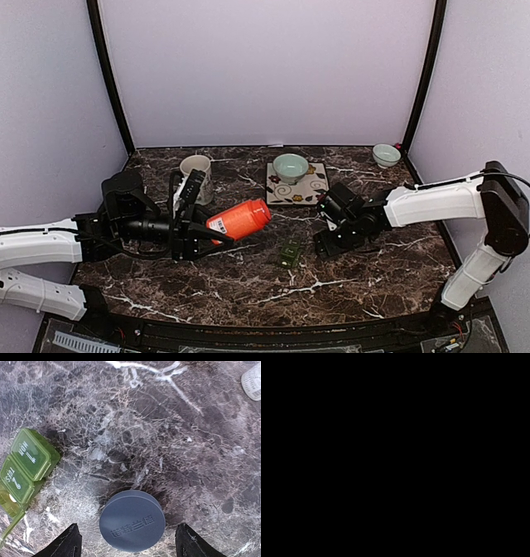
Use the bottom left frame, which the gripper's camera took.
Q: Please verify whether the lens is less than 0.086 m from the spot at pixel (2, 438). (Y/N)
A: N
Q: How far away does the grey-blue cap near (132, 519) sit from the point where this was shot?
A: Its depth is about 0.101 m.
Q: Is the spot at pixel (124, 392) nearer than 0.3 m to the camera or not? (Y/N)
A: Y
